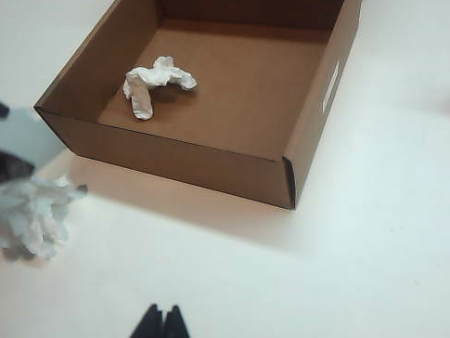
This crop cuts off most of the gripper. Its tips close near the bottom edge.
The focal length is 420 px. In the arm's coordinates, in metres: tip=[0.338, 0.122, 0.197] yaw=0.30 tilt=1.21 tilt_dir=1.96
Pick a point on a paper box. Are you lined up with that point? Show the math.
Paper box: at (319, 123)
Where the gripper would land if it went straight down: below the picture
Gap right in the picture: about 0.058 m
Gap up in the picture: about 0.176 m
Picture right, in the arm's axes = (cos(yaw), sin(yaw)) = (cos(0.30), sin(0.30)) = (0.955, 0.296)
Picture up, in the arm's axes = (-sin(yaw), cos(yaw)) = (-0.296, 0.955)
Move = gap right * picture right + gap up * picture up = 0.058 * (0.955, 0.296) + 0.176 * (-0.296, 0.955) = (0.003, 0.185) m
Goal = tip + move = (0.338, 0.122) + (0.003, 0.185) = (0.341, 0.307) m
Length of the move = sqrt(0.003^2 + 0.185^2) = 0.185 m
Lined up (within 0.02 m)? 0.185 >= 0.02, so no
